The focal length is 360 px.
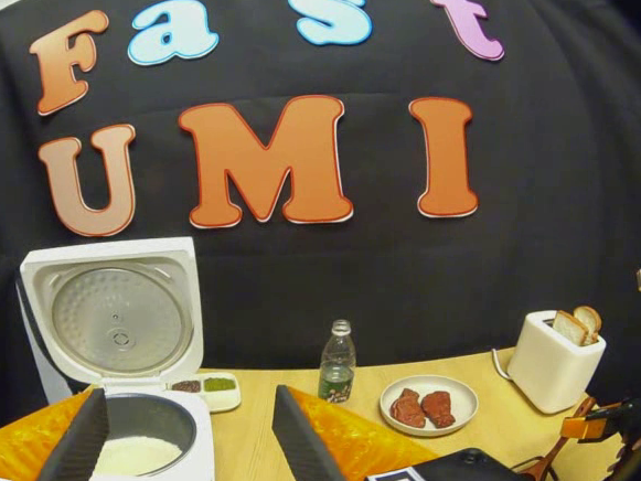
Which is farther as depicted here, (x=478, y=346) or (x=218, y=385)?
(x=478, y=346)

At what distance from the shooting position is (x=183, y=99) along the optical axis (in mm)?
706

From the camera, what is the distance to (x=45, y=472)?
0.175ft

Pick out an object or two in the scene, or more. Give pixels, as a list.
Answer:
- white rice cooker (138, 469)

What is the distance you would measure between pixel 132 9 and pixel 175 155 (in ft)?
1.657

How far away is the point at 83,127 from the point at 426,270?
0.932m

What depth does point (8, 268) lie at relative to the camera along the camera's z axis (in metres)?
0.771

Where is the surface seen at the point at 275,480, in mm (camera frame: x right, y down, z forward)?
(-27, 409, 424)

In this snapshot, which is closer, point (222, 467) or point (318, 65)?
point (222, 467)

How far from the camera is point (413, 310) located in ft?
2.623

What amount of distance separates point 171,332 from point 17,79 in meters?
1.021

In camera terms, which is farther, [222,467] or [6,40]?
[6,40]

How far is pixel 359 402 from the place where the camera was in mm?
649

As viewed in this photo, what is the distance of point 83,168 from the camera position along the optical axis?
73.9 cm

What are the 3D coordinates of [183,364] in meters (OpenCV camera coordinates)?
(-0.184, 0.204, 0.447)

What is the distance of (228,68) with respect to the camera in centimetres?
69.3

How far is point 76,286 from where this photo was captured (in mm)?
368

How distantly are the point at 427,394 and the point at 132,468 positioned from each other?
552mm
